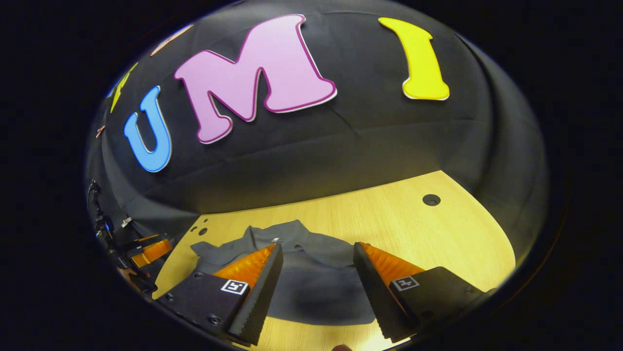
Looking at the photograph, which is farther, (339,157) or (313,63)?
(339,157)

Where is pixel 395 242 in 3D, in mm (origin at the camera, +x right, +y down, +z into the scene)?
(184, 155, 285)

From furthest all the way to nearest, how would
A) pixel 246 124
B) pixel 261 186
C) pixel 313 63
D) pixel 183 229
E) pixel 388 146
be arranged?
pixel 183 229
pixel 261 186
pixel 388 146
pixel 246 124
pixel 313 63

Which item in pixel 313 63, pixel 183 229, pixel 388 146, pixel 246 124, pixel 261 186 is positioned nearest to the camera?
pixel 313 63

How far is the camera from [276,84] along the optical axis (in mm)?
257

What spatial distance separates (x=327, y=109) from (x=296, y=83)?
9.5 centimetres

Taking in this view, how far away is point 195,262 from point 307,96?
2.164 feet

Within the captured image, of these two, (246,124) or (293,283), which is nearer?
(293,283)

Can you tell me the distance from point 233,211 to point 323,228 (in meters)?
0.406

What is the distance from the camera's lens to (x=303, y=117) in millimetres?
316

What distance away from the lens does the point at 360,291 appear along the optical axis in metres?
0.194

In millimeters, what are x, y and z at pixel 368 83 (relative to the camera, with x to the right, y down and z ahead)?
(120, -234, 261)

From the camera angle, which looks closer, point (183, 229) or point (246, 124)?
point (246, 124)

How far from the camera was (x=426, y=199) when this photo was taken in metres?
0.355

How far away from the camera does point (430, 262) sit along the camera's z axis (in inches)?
7.78

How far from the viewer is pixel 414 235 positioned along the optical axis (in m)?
0.279

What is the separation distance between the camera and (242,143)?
13.78 inches

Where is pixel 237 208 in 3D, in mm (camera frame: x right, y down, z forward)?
(-299, 131, 564)

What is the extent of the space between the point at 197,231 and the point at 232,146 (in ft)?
1.683

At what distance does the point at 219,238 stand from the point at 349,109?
2.015ft

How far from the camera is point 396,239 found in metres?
0.291

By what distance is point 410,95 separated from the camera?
0.264 metres

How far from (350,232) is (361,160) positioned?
21.5 centimetres
